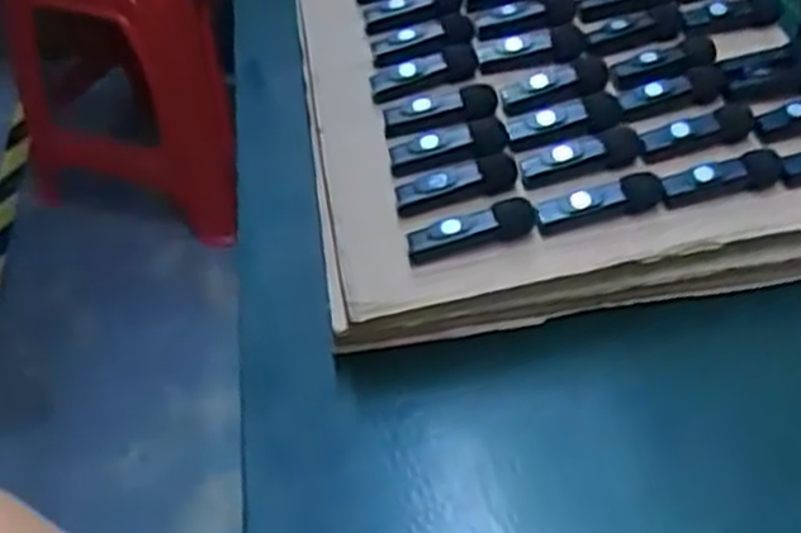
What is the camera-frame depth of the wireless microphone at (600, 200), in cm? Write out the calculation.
Opposite edges: (536, 220), (662, 187)
Actual span parallel to the image plane ~ 6.7 cm
Span in pixels = sqrt((662 - 536)**2 + (220 - 187)**2) = 130 px
Focal length ~ 910 px
Depth = focal length * actual span / span in pixels = 910 * 6.7 / 130 = 46.9 cm
